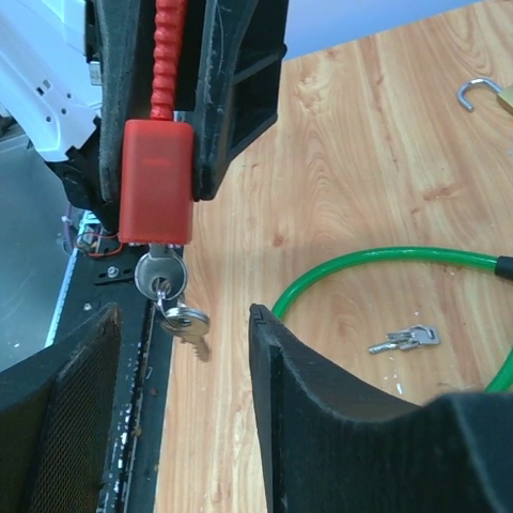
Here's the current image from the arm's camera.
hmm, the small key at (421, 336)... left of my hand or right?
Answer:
right
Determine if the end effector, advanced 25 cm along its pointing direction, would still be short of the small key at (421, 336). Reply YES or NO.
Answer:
NO
